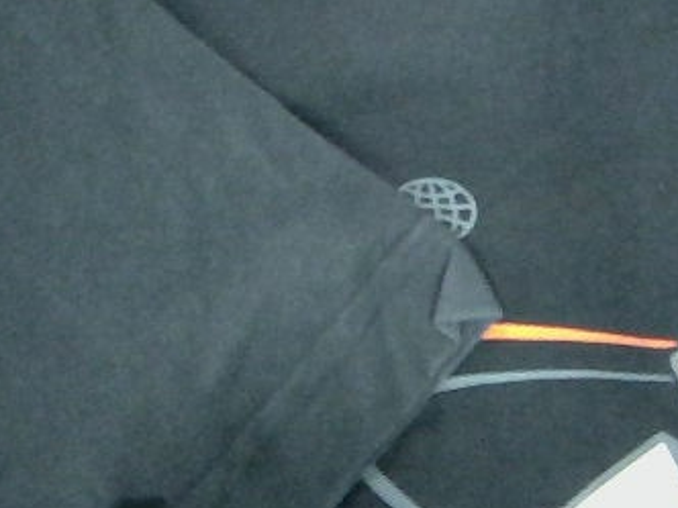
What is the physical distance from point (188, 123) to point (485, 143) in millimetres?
64

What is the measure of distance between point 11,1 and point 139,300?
63mm

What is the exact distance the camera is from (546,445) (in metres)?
0.190

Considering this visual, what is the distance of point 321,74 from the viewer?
202 mm

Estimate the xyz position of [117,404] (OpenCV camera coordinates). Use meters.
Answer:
(-0.039, 0.027, 0.175)

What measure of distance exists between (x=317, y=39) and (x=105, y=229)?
0.204 ft

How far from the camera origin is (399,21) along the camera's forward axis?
207 millimetres

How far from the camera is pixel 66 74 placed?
0.596ft

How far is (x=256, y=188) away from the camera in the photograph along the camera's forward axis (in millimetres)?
186

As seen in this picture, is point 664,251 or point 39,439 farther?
point 664,251

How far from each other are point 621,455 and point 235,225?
8.9cm

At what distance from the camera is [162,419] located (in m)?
0.176

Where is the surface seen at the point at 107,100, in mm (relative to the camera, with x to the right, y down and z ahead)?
(-45, -30, 183)

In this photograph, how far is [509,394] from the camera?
193mm

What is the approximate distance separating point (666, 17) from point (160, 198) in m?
0.124

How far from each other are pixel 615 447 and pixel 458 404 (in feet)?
0.107

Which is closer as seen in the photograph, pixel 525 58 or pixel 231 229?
pixel 231 229

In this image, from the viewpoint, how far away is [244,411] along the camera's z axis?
0.178m

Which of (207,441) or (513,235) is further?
(513,235)

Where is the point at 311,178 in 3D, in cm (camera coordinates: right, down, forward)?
(-0.5, -1.5, 18.7)

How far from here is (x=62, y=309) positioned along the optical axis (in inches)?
6.92
